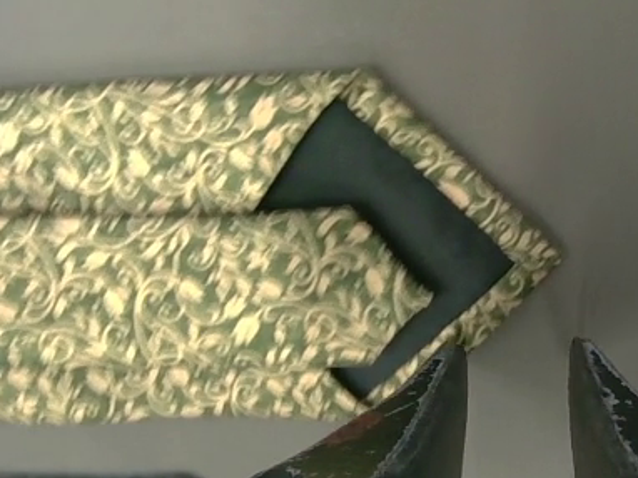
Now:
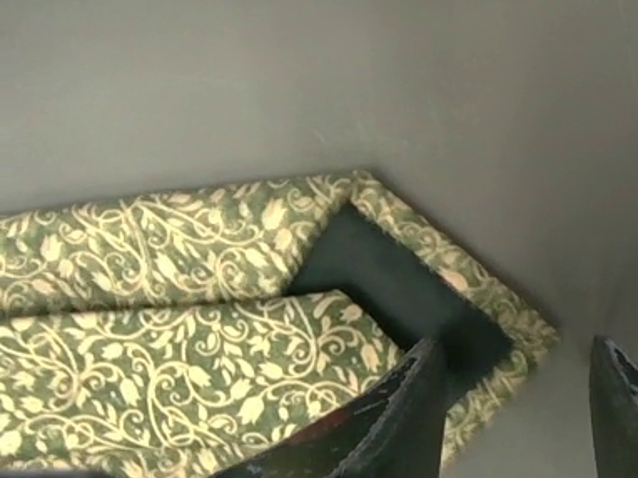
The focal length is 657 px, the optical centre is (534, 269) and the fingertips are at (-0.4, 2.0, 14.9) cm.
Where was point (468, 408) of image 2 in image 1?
[460, 331]
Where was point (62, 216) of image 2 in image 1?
[19, 102]
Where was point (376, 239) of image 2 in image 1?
[372, 147]
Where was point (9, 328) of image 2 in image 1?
out of view
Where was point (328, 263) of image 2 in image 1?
[321, 170]
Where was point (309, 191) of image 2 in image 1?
[303, 90]
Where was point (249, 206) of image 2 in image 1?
[236, 103]
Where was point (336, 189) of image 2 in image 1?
[333, 90]
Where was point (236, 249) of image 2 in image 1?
[219, 150]
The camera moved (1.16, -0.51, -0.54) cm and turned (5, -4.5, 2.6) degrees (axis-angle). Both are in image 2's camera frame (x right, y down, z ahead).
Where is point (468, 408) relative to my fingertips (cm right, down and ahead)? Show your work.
Same point in image 1: (460, 331)
Lens distortion: small
With the camera's turn undone = (460, 331) rotated by (-5, 4.5, -2.6) degrees = (516, 391)
Shift in x = 516 - 468 = 48 px
Pixels from centre = 516 - 534 = -18 px
Depth = (focal length * move right - pixels from centre * move ahead) / shift = (657 * 1.16 - (-18) * (-0.54)) / 48 = (762.12 - 9.72) / 48 = 752.4 / 48 = 15.7 cm
Right of the camera = (x - centre x) * depth / focal length = (468 - 534) * 15.7 / 657 = -1.6 cm
Down from the camera = (y - centre y) * depth / focal length = (408 - 269) * 15.7 / 657 = 3.3 cm
From the fingertips = (right, down, depth) - fingertips = (-1.6, 3.3, 15.7) - (-0.4, 2.0, 14.9) = (-1.2, 1.3, 0.8) cm
Between the fingers? maybe
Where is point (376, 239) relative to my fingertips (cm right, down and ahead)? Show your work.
Same point in image 1: (372, 147)
Lens distortion: small
With the camera's turn undone = (372, 147) rotated by (-5, 4.5, -2.6) degrees = (423, 213)
Shift in x = 423 - 376 = 47 px
Pixels from centre = 423 - 534 = -111 px
Depth = (focal length * move right - pixels from centre * move ahead) / shift = (657 * 1.16 - (-111) * (-0.54)) / 47 = (762.12 - 59.94) / 47 = 702.18 / 47 = 14.9 cm
Right of the camera = (x - centre x) * depth / focal length = (376 - 534) * 14.9 / 657 = -3.6 cm
Down from the camera = (y - centre y) * depth / focal length = (239 - 269) * 14.9 / 657 = -0.7 cm
From the fingertips = (right, down, depth) - fingertips = (-3.6, -0.7, 14.9) - (-0.4, 2.0, 14.9) = (-3.2, -2.7, 0.0) cm
Between the fingers? no
